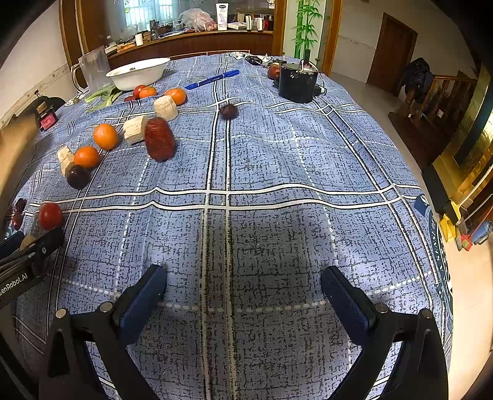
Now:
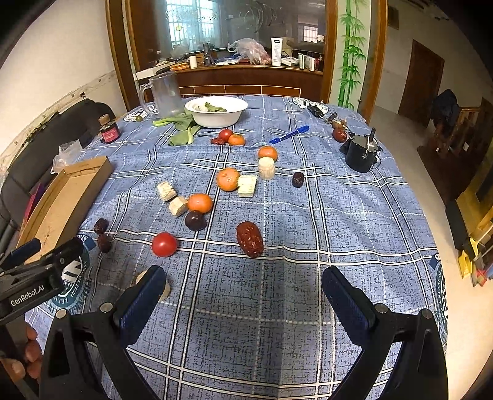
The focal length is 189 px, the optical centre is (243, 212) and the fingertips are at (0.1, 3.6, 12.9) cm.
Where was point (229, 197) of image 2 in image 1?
[120, 147]
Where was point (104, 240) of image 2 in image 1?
[18, 219]
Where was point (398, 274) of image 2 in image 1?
[361, 222]
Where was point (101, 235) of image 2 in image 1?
[17, 214]
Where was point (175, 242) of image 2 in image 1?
[58, 205]
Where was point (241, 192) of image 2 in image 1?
[127, 137]
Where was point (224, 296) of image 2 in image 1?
[84, 261]
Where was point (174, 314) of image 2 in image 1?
[49, 286]
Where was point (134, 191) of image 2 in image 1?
[46, 165]
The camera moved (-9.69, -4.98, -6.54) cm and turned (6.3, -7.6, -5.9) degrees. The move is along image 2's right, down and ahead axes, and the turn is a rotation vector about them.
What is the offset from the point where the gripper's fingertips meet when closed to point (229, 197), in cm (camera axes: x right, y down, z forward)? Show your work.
In image 1: (120, 147)
Lens distortion: too large to triangulate
Depth by eye ≈ 27.9 cm
Right of the camera = (x − centre x) × depth / focal length = (229 − 243) × 27.9 / 189 = -2.1 cm
Down from the camera = (y − centre y) × depth / focal length = (197 − 212) × 27.9 / 189 = -2.2 cm
From the fingertips = (right, down, depth) − fingertips = (-2.1, -2.2, 27.9) − (0.1, 3.6, 12.9) = (-2.2, -5.8, 15.0) cm
Is that point where the fingertips would close? no
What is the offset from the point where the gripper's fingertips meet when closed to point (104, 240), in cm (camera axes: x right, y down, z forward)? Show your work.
In image 1: (18, 219)
Lens distortion: too large to triangulate
Depth by eye ≈ 21.5 cm
Right of the camera ≈ -19.8 cm
Down from the camera ≈ 4.1 cm
From the fingertips = (right, down, depth) − fingertips = (-19.8, 4.1, 21.5) − (0.1, 3.6, 12.9) = (-19.9, 0.5, 8.6) cm
Is that point where the fingertips would close? no
